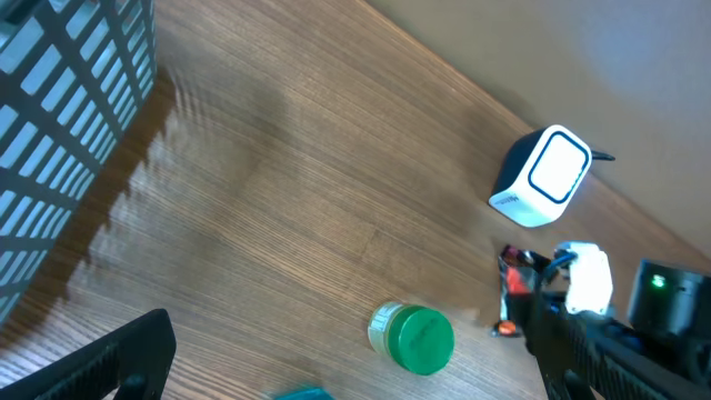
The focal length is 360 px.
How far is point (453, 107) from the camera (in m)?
0.534
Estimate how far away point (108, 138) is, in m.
0.314
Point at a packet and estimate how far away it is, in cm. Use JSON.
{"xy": [512, 280], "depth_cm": 47.2}
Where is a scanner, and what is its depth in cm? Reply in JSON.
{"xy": [541, 176], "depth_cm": 47.5}
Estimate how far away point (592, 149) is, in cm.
57.6
